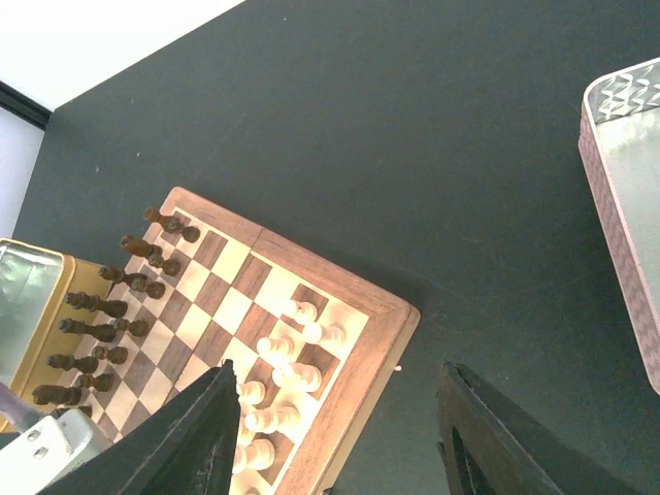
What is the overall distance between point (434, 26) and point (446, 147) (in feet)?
0.427

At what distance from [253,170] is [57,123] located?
0.507 m

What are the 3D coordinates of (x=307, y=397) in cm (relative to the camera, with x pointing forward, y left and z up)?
(26.6, 1.2, -9.8)

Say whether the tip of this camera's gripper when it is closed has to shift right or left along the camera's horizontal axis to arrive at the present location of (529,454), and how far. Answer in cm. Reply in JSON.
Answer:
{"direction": "right", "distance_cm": 2.5}

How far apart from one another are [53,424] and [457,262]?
252 mm

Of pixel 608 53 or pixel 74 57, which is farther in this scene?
pixel 74 57

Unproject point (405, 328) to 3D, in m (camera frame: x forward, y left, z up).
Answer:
(0.259, -0.051, -0.051)

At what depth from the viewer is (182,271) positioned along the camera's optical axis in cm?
36.5

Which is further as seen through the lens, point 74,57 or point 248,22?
point 74,57

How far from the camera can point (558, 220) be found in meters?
0.253

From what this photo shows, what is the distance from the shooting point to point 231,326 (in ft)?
1.036

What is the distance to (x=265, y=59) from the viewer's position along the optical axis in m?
0.461

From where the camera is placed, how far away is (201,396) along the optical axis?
0.243ft

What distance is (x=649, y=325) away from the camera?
0.606 feet

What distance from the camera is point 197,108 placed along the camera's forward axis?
0.492m

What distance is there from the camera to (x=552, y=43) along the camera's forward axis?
0.975 feet

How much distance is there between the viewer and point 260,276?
1.047 ft

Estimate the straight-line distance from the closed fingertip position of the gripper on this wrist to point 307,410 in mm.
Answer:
182

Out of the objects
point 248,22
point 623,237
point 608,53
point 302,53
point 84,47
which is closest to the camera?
point 623,237

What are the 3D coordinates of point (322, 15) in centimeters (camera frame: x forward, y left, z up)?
(43.9, 0.4, 25.5)

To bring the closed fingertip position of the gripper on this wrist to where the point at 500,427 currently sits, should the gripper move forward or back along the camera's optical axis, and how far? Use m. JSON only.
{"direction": "back", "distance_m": 0.033}

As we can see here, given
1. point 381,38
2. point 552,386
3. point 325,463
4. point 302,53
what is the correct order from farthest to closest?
1. point 302,53
2. point 381,38
3. point 325,463
4. point 552,386

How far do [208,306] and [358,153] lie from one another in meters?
0.181

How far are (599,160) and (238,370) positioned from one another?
26.5 centimetres

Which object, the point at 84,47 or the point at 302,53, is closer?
the point at 302,53

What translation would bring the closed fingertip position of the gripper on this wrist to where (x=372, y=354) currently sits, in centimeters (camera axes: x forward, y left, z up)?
(16.0, -2.7, -3.3)

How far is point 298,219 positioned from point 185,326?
0.132 m
